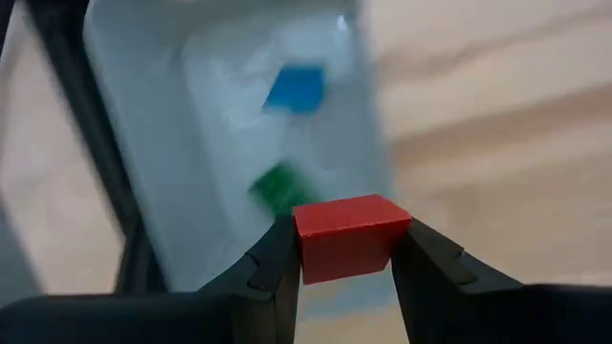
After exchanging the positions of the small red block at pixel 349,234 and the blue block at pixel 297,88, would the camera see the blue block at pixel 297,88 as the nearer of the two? Yes
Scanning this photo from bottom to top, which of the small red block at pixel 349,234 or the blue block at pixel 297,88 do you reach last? The blue block
